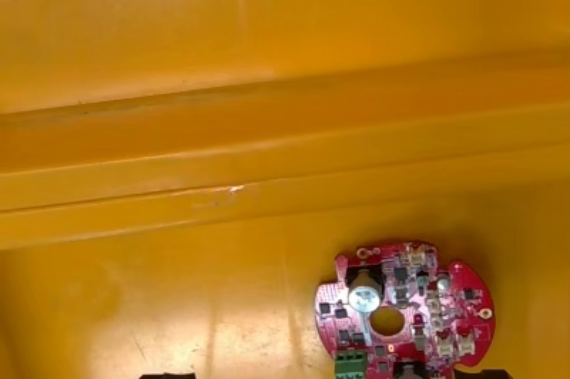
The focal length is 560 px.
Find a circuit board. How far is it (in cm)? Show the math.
Pixel: (402, 315)
Endpoints: (320, 286), (484, 352)
Apparent size = sqrt((484 - 320)^2 + (352 - 286)^2) = 177 px
Actual size: about 9.1 cm
Depth = focal length * actual size / apparent size = 560 * 9.1 / 177 = 28.8 cm
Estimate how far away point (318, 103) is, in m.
0.226
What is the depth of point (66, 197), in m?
0.201
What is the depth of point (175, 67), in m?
0.250
